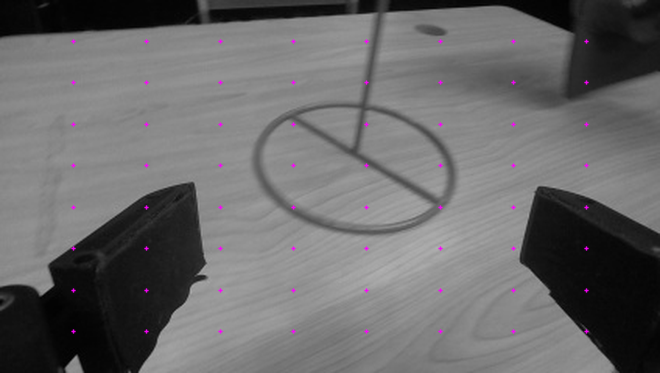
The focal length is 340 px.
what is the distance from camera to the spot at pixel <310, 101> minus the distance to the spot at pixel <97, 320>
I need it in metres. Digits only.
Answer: 0.276
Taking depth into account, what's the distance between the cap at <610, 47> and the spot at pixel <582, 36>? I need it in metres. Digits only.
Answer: 0.033
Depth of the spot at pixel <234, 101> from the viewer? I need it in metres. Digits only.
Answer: 0.322
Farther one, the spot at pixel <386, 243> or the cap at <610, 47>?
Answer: cap at <610, 47>
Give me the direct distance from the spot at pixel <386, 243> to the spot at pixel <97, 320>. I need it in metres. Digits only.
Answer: 0.175
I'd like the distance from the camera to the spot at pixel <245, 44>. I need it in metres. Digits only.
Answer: 0.421
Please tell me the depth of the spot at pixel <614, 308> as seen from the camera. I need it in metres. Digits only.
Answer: 0.067
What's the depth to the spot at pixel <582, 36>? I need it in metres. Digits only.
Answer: 0.334
